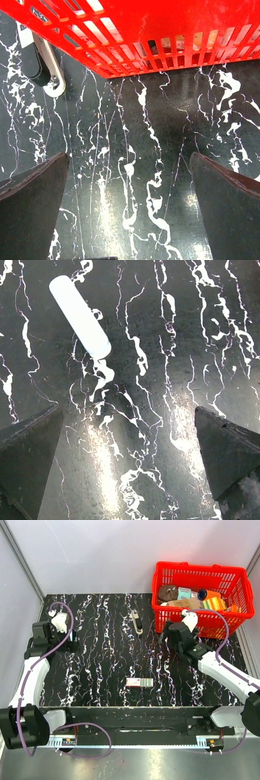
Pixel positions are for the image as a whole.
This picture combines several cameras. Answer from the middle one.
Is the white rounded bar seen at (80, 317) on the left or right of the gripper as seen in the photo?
Left!
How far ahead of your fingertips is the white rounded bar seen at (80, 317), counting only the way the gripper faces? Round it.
Roughly 6 inches ahead of the tips.
